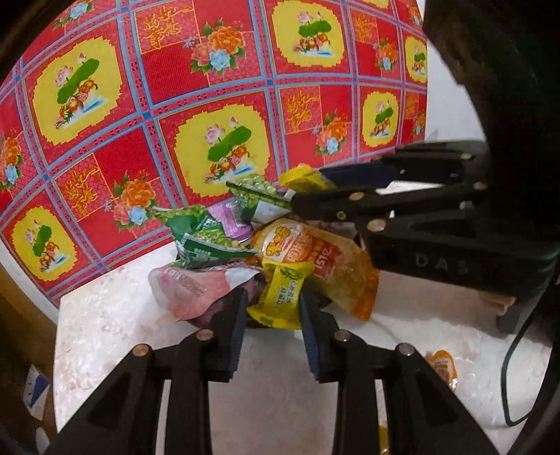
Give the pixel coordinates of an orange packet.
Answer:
(442,367)

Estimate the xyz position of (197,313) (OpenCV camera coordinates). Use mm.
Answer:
(-41, 41, 109)

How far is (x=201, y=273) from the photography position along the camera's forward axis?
0.129 m

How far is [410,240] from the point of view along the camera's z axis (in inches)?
2.24

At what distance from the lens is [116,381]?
4.6 cm

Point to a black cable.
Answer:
(503, 380)

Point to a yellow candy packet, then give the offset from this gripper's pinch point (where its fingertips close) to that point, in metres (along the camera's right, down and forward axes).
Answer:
(280, 298), offset (0.006, 0.001, -0.004)

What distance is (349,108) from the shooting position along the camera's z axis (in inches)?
10.92

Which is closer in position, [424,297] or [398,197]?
[398,197]

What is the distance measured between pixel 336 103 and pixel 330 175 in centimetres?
21.0

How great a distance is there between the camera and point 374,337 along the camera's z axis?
5.14 inches

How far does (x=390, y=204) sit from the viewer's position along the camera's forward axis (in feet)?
0.249

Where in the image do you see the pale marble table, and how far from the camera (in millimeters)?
(116, 329), 158 millimeters

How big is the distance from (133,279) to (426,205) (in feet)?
0.882

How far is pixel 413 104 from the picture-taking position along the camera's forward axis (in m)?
0.324

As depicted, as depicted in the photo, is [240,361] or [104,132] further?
[104,132]

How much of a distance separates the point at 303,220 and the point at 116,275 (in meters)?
0.234

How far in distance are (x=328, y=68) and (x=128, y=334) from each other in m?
0.401

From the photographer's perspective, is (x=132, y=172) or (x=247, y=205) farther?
(x=132, y=172)

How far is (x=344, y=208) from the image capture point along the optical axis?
0.099 m

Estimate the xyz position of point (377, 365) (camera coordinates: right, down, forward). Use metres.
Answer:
(0.040, 0.047, 0.062)
